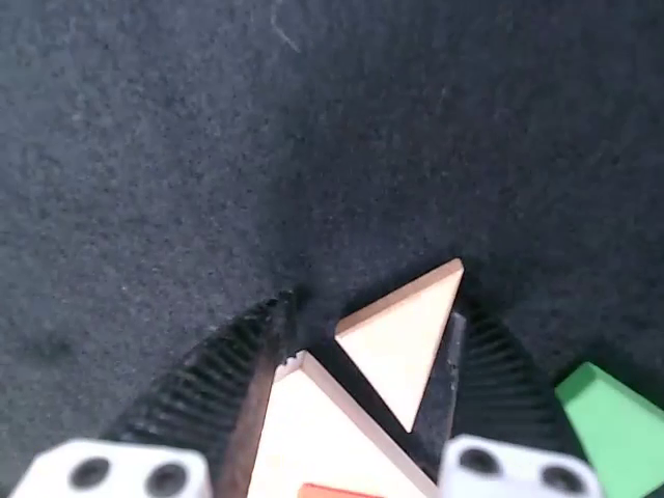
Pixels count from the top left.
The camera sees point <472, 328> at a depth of 0.109 m.
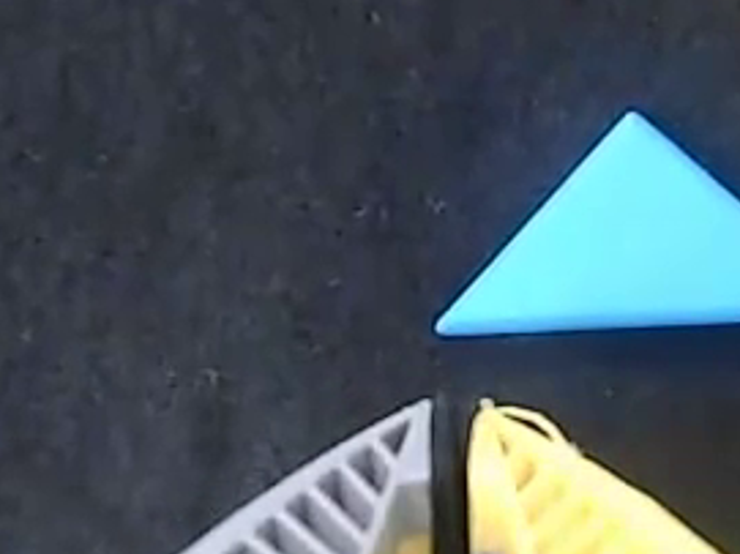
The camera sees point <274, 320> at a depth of 0.158 m.
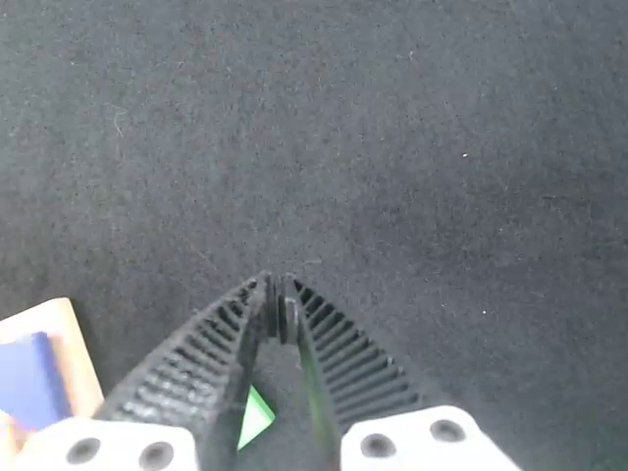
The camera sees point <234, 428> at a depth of 0.090 m.
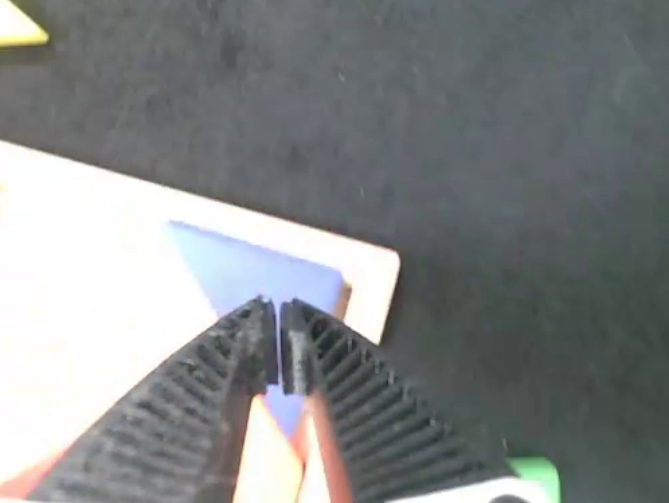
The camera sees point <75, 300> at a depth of 0.172 m.
